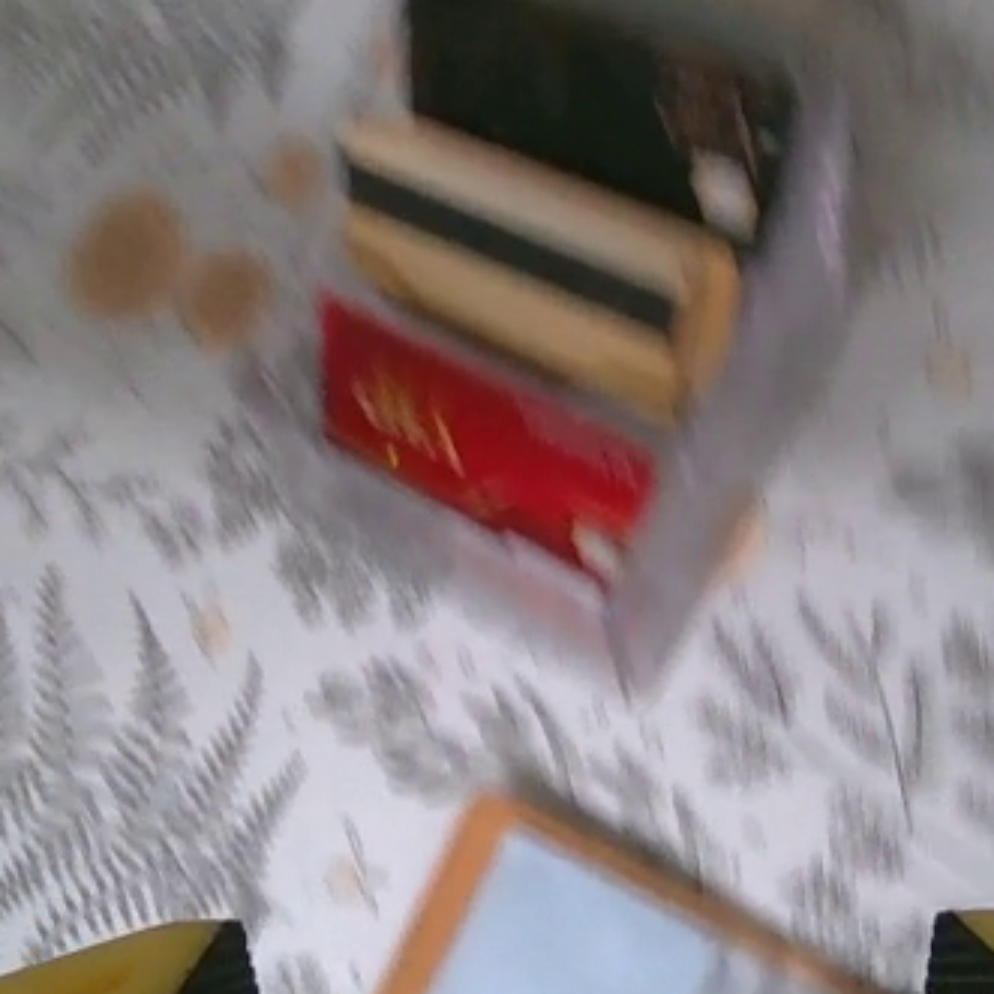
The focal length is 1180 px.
Is the dark VIP card at (575, 85) narrow enough to be grasped by fingers that can open only to 0.6 inches? Answer in JSON. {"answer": false}
On the screen, which way vertically is the dark VIP card at (575, 85) from the red VIP card at (487, 445)? Up or down? Answer in JSON. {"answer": "up"}
